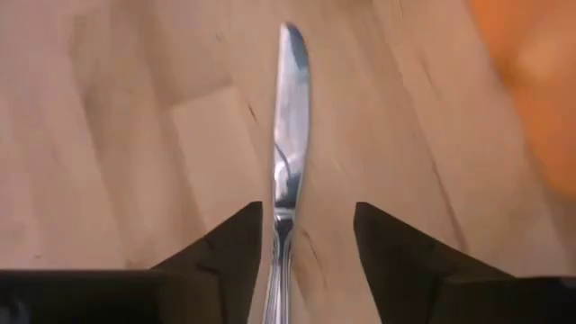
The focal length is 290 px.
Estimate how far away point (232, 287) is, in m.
0.067
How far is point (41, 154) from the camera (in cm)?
17.8
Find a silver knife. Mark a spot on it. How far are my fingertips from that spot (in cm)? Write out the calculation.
Where the fingertips would meet: pixel (314, 213), depth ≈ 10.9 cm
Silver knife: pixel (286, 135), depth ≈ 16.6 cm
Ahead = object depth − fingertip depth = 16.6 − 10.9 = 5.7 cm
Right of the fingertips ≈ -1.0 cm
Down from the fingertips ≈ -3.5 cm
Distance = √(ahead² + right² + down²) = √(5.7² + (-1.0)² + (-3.5)²) = 6.8 cm
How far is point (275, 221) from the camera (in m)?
0.162
